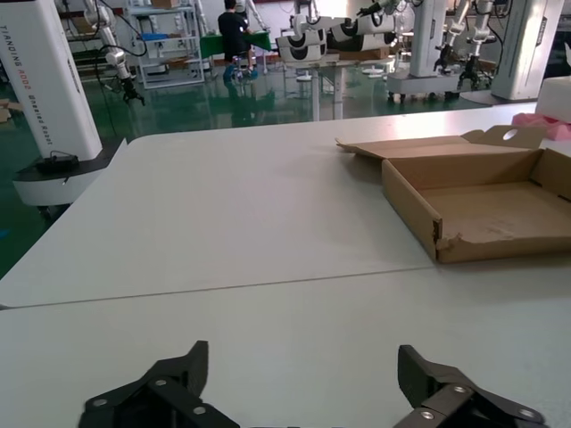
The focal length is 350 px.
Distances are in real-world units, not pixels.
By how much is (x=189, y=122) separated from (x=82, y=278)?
10.990ft

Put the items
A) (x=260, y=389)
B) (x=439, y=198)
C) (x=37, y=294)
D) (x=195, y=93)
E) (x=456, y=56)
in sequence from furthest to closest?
(x=195, y=93) > (x=456, y=56) > (x=439, y=198) > (x=37, y=294) > (x=260, y=389)

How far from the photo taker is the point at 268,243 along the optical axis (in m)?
0.433

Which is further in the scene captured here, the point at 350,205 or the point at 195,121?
the point at 195,121

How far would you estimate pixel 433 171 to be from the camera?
51.0 centimetres

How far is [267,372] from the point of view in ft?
0.914

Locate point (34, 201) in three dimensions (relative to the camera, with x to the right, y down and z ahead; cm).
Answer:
(-135.9, -6.1, 189.3)

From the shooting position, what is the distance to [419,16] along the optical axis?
10.411ft

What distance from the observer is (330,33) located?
2046 millimetres

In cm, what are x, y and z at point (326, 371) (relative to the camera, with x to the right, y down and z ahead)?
(3.4, 12.6, 27.5)

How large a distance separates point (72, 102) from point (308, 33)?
1346mm

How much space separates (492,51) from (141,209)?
14.429 feet

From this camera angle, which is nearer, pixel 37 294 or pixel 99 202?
pixel 37 294

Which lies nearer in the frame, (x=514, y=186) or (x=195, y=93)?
(x=514, y=186)

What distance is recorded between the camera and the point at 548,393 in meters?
0.248

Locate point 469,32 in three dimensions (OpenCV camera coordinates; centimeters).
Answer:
(180.6, -174.0, 334.9)

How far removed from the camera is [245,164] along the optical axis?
0.661 meters

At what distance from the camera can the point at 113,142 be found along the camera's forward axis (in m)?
2.229

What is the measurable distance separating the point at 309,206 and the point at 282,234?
0.262 feet

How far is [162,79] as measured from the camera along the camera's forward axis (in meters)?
4.996

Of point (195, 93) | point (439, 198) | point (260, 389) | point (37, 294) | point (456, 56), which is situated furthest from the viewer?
point (195, 93)

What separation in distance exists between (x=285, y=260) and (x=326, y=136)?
0.449 m

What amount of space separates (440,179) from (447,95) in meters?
3.710
